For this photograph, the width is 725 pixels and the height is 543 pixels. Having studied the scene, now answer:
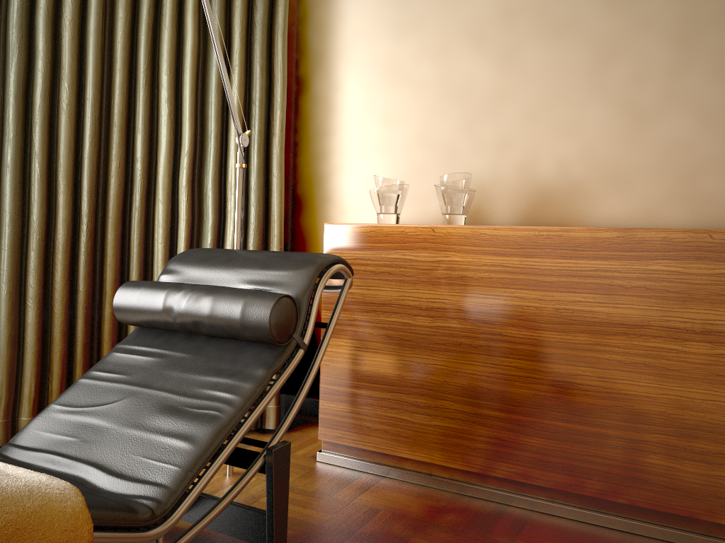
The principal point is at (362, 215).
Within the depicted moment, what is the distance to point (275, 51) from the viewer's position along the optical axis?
109 inches

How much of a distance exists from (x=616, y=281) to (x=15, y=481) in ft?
5.22

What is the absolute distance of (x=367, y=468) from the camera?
7.37ft

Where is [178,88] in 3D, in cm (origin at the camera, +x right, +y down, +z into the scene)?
(-80, -55, 272)

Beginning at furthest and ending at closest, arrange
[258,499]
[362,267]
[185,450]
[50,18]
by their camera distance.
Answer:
[50,18] → [362,267] → [258,499] → [185,450]

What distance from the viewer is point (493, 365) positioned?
6.69ft

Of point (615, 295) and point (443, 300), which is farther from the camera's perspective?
point (443, 300)

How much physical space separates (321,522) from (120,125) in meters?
1.72

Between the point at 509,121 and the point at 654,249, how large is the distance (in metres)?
0.86

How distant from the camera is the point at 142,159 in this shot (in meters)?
2.61

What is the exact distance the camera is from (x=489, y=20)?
8.35 ft

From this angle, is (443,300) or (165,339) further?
(443,300)

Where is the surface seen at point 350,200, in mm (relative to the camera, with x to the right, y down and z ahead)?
(-53, -67, 2819)

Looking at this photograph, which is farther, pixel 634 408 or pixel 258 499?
pixel 258 499

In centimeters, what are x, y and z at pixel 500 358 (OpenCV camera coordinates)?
(45, 47, 203)

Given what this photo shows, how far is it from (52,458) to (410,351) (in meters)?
1.16

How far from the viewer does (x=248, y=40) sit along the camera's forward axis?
280 cm

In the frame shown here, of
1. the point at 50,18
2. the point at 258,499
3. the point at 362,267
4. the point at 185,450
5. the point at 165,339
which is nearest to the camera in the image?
the point at 185,450

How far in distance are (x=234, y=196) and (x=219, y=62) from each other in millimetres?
707

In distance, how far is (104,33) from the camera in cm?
259

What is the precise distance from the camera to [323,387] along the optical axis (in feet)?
7.66

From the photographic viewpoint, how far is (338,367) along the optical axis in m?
2.31

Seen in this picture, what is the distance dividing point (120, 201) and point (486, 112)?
60.9 inches
